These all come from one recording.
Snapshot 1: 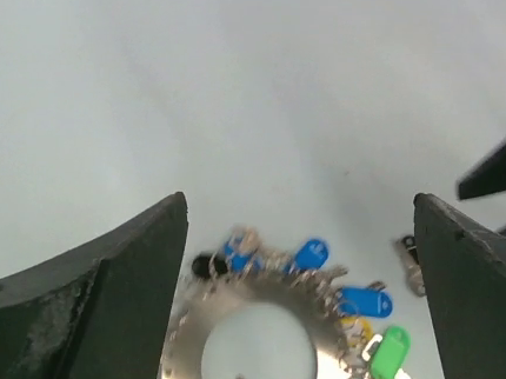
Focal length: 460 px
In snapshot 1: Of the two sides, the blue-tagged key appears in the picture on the right.
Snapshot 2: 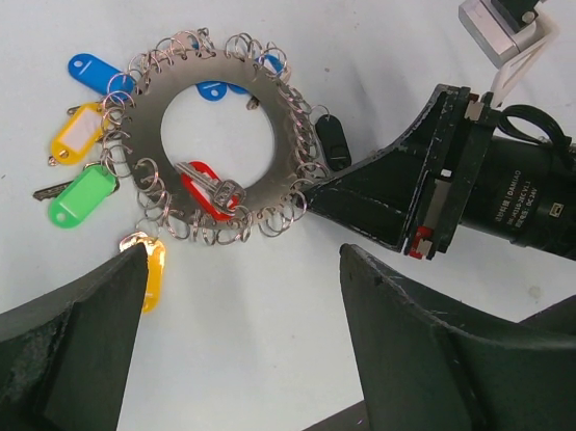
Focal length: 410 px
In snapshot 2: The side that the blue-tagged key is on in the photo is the left.
